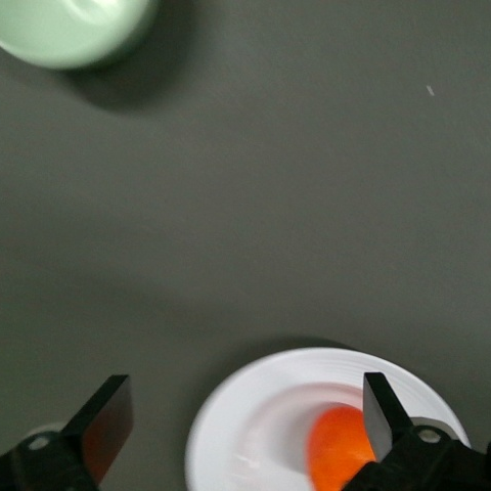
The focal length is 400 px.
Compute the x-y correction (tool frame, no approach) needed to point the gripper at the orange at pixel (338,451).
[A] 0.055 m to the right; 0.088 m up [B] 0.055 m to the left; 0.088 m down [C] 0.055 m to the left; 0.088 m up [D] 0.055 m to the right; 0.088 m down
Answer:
[D] 0.055 m to the right; 0.088 m down
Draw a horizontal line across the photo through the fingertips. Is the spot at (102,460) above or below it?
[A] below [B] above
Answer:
[A] below
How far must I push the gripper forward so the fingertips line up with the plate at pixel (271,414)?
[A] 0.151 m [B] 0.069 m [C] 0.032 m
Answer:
[A] 0.151 m
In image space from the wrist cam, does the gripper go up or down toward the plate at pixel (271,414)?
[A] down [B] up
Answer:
[A] down
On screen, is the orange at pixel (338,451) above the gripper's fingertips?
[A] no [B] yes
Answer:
[A] no
